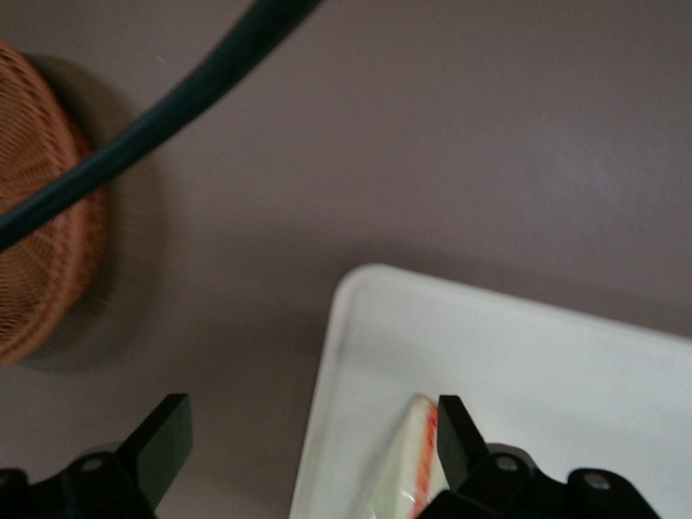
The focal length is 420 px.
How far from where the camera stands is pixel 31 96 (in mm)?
310

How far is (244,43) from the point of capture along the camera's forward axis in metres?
0.11

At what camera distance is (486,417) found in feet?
1.02

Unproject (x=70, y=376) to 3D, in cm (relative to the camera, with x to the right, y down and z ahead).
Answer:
(-27.3, 11.0, 40.9)

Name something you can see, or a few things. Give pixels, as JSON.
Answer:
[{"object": "black cable", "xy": [151, 118]}]

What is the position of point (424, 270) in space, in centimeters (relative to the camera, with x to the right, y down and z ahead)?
(5.6, 0.4, 31.1)

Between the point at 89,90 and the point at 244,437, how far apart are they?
0.33 metres

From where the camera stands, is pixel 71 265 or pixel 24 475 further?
pixel 71 265

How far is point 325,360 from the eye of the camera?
0.33m

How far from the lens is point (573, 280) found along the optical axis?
28.6cm

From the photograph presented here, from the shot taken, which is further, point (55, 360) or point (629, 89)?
point (55, 360)

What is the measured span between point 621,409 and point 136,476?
305 mm

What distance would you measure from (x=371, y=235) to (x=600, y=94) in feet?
0.58

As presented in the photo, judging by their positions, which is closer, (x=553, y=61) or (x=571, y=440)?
(x=553, y=61)

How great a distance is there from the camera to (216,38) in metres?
0.33

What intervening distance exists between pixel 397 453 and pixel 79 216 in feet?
1.00

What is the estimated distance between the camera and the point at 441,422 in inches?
5.49

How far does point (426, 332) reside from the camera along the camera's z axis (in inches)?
12.34
